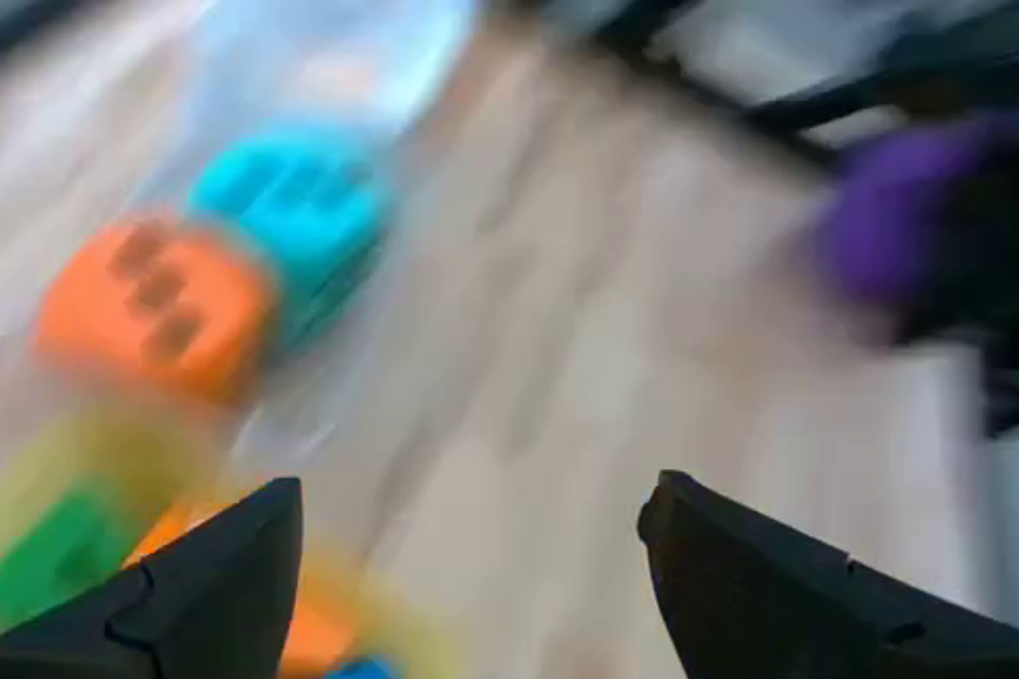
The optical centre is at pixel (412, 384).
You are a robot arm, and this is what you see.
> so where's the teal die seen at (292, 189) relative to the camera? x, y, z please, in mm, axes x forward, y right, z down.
(311, -55, -89)
